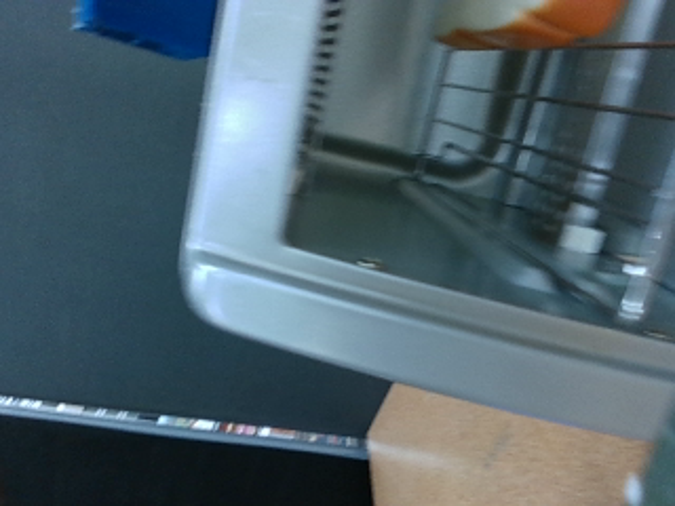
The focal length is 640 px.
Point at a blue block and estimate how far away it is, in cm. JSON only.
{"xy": [174, 28], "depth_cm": 20.9}
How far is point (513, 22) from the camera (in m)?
0.216
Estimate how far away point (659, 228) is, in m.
0.165
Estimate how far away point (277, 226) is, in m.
0.166
